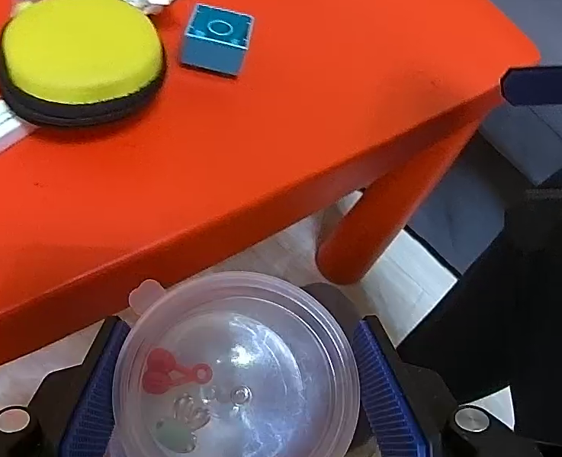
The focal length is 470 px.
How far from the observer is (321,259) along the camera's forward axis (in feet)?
2.45

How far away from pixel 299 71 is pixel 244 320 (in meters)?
0.18

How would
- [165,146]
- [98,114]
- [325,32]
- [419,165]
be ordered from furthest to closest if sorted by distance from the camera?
1. [419,165]
2. [325,32]
3. [165,146]
4. [98,114]

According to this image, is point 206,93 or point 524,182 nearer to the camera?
point 206,93

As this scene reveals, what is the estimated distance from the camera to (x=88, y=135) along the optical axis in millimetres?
191

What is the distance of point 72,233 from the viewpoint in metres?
0.17

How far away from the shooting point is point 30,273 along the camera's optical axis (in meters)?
0.15

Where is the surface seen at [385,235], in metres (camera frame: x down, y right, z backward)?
(0.010, 0.144, -0.635)

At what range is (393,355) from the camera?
0.10 meters

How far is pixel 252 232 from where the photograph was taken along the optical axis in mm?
220

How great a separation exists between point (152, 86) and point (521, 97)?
0.549 ft

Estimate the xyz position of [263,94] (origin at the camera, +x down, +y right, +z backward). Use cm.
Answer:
(-6.9, -0.8, -23.4)

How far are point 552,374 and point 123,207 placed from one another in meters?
0.29

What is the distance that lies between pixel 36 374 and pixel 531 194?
612 millimetres

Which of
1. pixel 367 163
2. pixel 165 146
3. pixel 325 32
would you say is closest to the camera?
pixel 165 146

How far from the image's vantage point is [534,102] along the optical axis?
19.2 cm

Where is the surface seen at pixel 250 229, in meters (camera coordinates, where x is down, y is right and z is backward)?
(0.000, -0.014, -0.214)

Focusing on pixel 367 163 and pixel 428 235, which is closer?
pixel 367 163

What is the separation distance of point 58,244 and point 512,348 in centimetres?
33.2

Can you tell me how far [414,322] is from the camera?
0.75 m

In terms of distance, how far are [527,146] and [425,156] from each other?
176 mm

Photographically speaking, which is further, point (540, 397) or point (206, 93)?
point (540, 397)

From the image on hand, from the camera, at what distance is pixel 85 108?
163 millimetres
